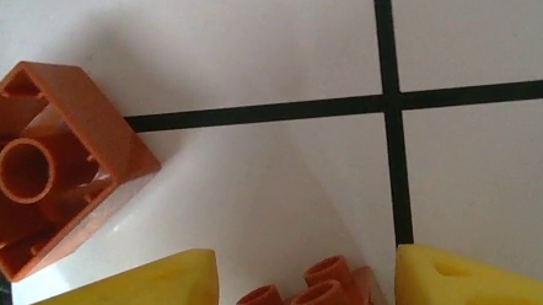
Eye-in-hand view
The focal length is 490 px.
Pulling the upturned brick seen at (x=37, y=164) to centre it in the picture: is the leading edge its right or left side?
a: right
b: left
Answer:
a
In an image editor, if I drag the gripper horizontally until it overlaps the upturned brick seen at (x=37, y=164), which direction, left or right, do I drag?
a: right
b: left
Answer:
b
